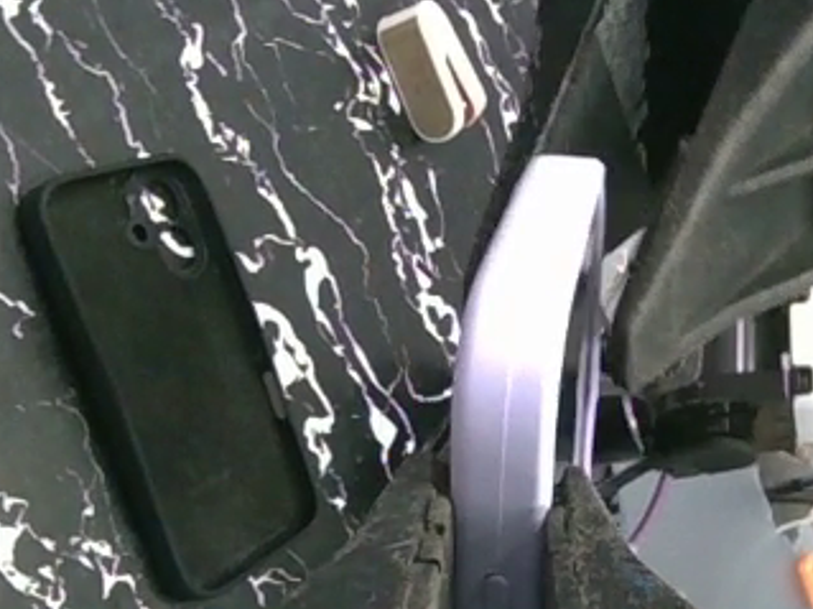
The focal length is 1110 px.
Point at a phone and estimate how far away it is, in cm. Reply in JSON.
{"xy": [126, 245], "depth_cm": 38.4}
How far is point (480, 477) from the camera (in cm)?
11.9
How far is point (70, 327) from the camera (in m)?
0.355
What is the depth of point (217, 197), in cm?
43.1
